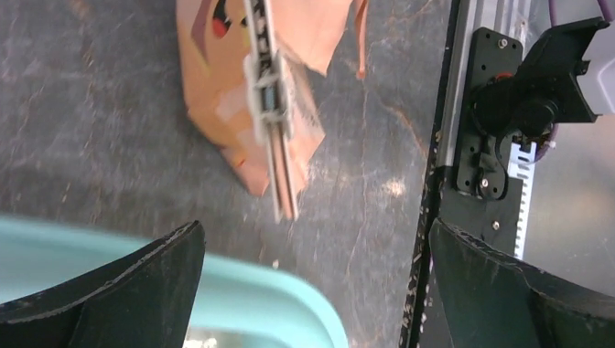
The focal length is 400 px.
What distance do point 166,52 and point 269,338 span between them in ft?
0.883

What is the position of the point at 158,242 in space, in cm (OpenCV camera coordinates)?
(-4.5, 2.1, 12.0)

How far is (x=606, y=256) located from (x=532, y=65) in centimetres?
32.8

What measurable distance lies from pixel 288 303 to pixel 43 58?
291 mm

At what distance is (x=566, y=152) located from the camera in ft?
1.642

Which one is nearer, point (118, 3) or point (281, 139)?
point (281, 139)

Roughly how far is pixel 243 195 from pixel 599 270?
47.8 centimetres

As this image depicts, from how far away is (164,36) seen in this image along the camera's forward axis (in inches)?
14.66

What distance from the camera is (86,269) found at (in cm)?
23.6

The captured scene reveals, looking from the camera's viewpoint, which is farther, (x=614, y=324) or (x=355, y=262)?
(x=355, y=262)

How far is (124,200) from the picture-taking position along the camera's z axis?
1.161 ft

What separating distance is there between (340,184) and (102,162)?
223 millimetres

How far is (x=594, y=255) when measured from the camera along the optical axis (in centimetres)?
50.3

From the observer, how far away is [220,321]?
0.827ft

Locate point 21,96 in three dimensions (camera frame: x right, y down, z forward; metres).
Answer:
(-0.238, -0.065, 0.337)

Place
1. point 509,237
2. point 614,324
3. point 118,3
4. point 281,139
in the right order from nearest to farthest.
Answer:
point 614,324 → point 281,139 → point 118,3 → point 509,237

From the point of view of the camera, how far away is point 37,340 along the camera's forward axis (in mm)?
62

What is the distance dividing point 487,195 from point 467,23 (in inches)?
8.18

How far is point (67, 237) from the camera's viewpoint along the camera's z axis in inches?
10.01

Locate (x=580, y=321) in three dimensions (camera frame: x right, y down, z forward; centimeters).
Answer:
(4.5, 2.4, 6.2)

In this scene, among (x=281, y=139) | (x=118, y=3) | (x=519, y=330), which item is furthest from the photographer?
(x=118, y=3)

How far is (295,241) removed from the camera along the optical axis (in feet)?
1.297

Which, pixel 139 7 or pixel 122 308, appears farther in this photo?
pixel 139 7
